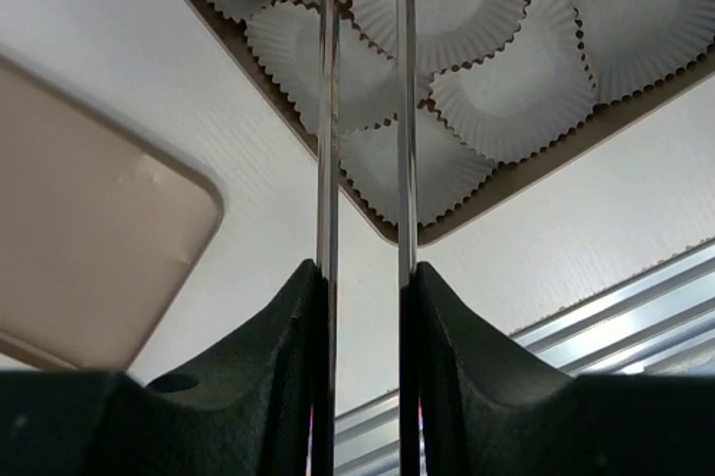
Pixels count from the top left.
(1) If I flick the white paper cup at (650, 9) sideways toward whichever left-or-right border of the image is closest, does it go left or right?
Solution: right
(2) To look directly at the white paper cup, should a person facing the camera head-on turn right or left?
Solution: left
